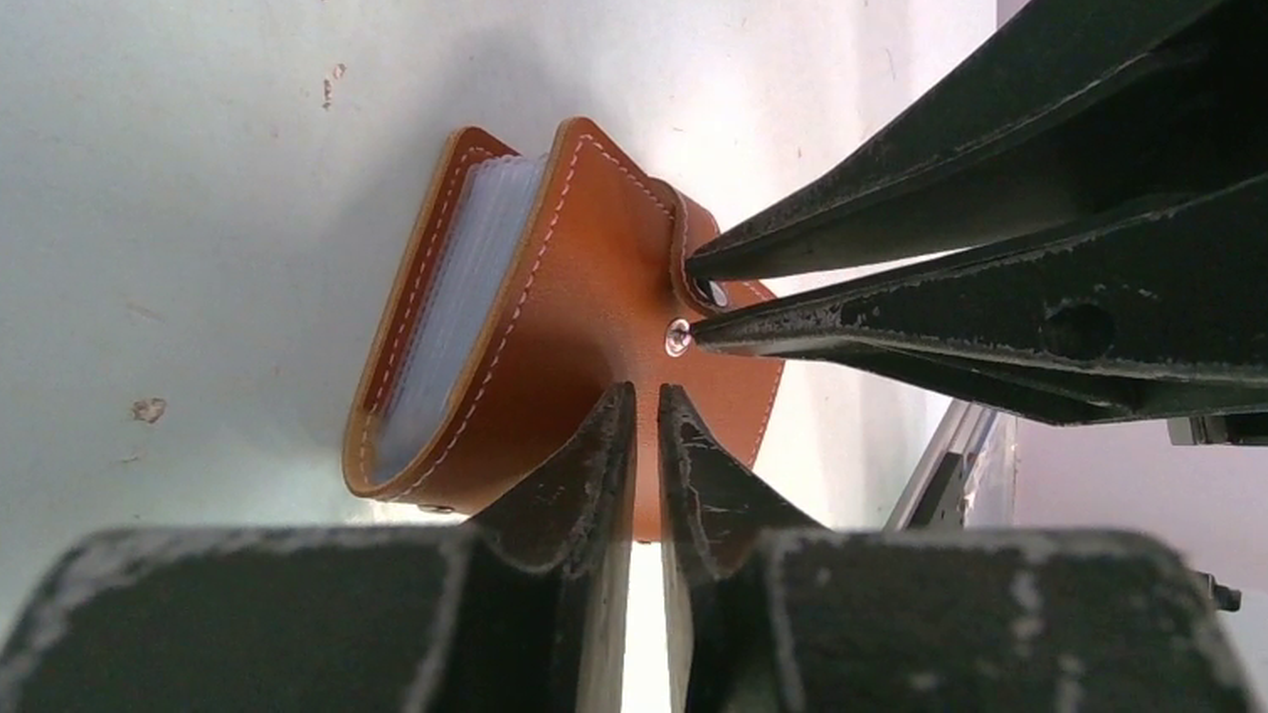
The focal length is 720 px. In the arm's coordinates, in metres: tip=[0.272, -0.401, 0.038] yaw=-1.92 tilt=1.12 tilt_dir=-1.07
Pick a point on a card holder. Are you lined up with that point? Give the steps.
Card holder: at (596, 305)
Where the gripper would land if it went straight down: (537, 378)
Offset right in the image ≈ -0.013 m (measured in the arm's xy plane; from this camera angle, the point appears right of the landing spot)
Offset up in the image ≈ 0.021 m
Image right, in the arm's axes = (cos(yaw), sin(yaw)) = (cos(-1.92), sin(-1.92)) = (-0.342, -0.940)
Image up, in the arm's axes = (-sin(yaw), cos(yaw)) = (0.940, -0.342)
Move = offset right * image right + offset up * image up = -0.013 * (-0.342, -0.940) + 0.021 * (0.940, -0.342) = (0.024, 0.005) m
New position = tip + move = (0.272, -0.401) + (0.024, 0.005) = (0.296, -0.396) m
Distance to move = sqrt(0.024^2 + 0.005^2) = 0.025 m
Lined up (within 0.02 m)? 0.025 >= 0.02, so no
